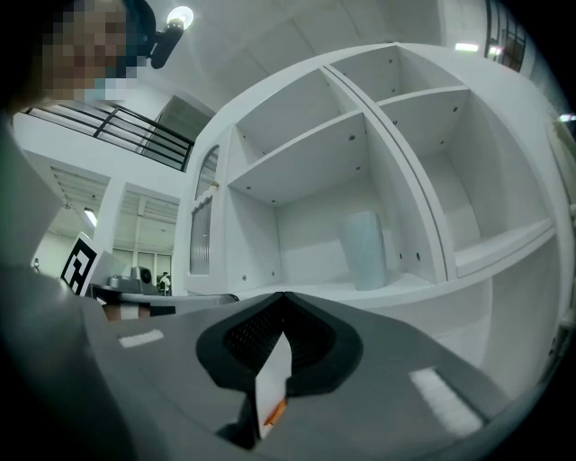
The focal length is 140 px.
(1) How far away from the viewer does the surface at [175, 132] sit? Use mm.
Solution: 1712 millimeters
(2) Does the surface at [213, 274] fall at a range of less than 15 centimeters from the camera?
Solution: Nope
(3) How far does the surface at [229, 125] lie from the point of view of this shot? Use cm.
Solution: 45.8 centimeters
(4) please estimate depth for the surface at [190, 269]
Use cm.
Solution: 41.5 centimeters
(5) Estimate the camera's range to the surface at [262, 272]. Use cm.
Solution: 40.9 centimeters
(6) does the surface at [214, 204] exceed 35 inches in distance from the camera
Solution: Nope
